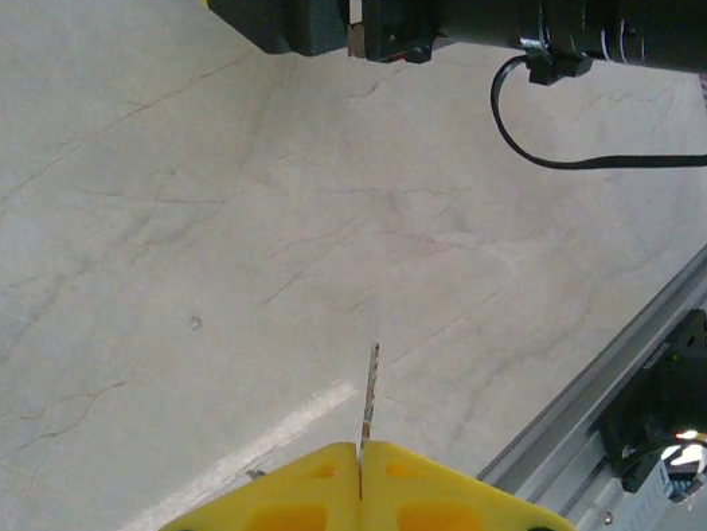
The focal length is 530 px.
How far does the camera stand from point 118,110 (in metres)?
0.216

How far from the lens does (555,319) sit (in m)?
0.376

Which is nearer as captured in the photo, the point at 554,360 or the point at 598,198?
the point at 554,360

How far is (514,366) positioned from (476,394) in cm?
4.0

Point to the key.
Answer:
(368, 399)

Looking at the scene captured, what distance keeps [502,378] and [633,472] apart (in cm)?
16.3

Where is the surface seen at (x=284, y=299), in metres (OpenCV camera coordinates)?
(-0.033, 0.016, 0.253)

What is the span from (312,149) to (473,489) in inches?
8.62

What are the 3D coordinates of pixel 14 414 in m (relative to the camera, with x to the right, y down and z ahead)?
(-0.121, 0.053, 0.187)

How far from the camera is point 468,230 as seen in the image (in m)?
0.330

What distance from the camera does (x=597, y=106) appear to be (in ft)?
1.413

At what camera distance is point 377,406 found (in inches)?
10.98

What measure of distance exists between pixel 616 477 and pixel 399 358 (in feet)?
0.792

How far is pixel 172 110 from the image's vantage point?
22.9 centimetres

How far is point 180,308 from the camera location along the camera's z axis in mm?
224

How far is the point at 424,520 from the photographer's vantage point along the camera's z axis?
0.235 ft

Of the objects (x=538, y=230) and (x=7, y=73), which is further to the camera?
(x=538, y=230)

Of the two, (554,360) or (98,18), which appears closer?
(98,18)
